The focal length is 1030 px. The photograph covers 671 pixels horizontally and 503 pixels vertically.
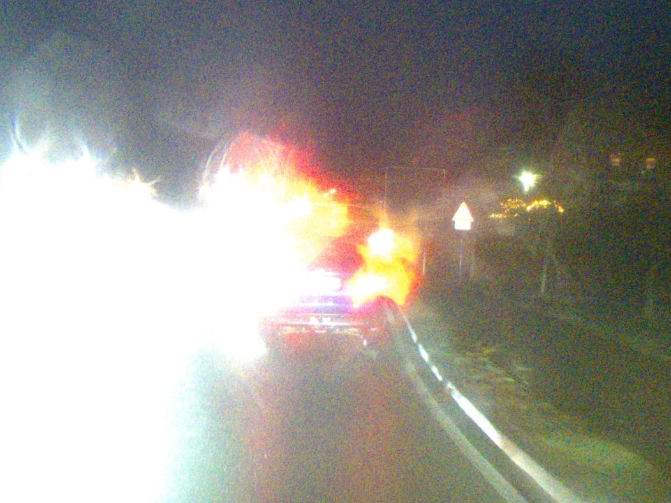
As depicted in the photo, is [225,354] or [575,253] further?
[575,253]

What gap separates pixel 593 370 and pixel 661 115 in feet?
41.6

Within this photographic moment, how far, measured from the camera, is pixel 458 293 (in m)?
42.7

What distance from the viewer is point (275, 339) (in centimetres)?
1381

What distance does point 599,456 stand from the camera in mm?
6895

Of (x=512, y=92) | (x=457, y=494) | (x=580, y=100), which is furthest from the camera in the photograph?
(x=512, y=92)

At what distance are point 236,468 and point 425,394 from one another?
159 inches

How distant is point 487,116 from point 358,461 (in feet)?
118

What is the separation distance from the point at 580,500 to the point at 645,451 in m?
0.95

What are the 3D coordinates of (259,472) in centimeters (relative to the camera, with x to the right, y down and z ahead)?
(-51, 142, 694)

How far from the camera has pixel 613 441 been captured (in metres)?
7.39

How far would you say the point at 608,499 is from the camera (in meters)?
5.92

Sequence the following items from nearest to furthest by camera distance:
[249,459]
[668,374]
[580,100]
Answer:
[249,459], [668,374], [580,100]

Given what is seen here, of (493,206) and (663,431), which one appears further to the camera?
(493,206)

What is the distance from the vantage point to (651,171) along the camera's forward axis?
2416 cm

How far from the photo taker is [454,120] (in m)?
42.5

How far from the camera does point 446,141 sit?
42556 millimetres

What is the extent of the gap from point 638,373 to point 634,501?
21.4ft

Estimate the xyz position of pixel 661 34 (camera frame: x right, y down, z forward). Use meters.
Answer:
(7.22, -4.59, 23.19)

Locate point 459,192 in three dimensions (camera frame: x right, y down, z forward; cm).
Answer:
(508, -229, 4267)

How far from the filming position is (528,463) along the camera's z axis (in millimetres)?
7381

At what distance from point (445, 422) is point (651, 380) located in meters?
3.40

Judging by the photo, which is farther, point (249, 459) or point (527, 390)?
point (527, 390)
